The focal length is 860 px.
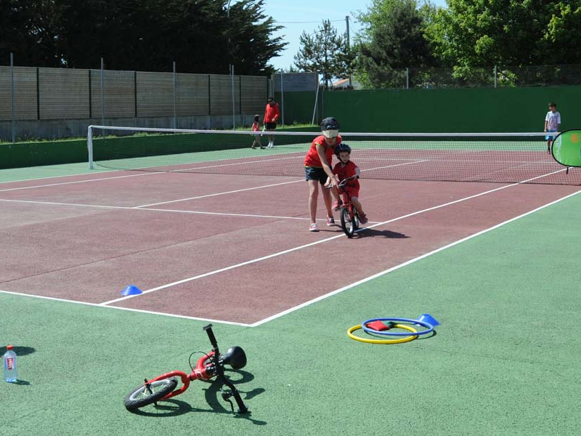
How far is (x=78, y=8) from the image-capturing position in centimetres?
4428

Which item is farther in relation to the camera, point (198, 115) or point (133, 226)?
point (198, 115)

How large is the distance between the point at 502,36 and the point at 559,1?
3.69 m

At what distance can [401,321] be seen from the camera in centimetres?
709

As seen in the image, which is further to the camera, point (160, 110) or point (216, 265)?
point (160, 110)

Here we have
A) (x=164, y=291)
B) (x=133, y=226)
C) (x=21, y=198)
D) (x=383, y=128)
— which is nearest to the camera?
(x=164, y=291)

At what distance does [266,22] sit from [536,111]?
2212 centimetres

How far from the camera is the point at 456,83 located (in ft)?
137

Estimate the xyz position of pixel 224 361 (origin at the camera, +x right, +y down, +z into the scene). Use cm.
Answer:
(-42, 91, 547)

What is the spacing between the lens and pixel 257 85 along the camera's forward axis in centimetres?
4269

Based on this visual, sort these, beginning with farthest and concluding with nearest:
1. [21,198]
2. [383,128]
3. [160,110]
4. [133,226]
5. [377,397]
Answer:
[383,128], [160,110], [21,198], [133,226], [377,397]

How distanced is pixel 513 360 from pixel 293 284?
10.2 feet

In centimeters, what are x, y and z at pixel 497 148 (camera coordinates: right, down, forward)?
(807, -270, 3386)

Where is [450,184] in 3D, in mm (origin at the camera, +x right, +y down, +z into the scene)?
(3608, -761, 19554)

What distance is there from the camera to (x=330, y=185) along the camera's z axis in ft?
38.9

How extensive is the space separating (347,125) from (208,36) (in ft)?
37.5

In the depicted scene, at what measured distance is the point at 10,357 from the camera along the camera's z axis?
18.1 ft

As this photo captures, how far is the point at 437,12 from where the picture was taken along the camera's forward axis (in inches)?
2212

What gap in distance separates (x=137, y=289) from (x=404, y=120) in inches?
1407

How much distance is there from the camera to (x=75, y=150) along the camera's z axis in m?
27.6

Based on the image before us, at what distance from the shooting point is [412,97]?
140ft

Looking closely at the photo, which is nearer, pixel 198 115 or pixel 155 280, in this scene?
pixel 155 280

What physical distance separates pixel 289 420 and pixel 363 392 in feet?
2.16
